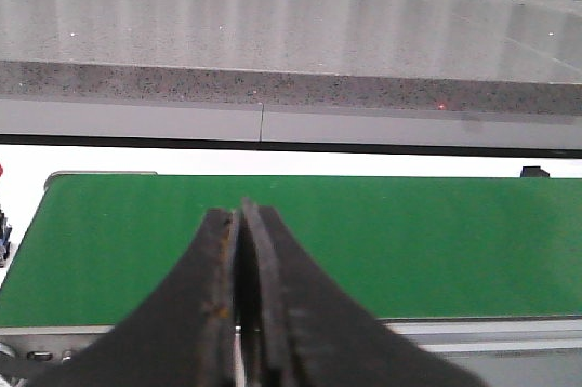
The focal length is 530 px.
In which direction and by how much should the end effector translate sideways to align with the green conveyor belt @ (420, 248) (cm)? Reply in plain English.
From here, 11.8 centimetres right.
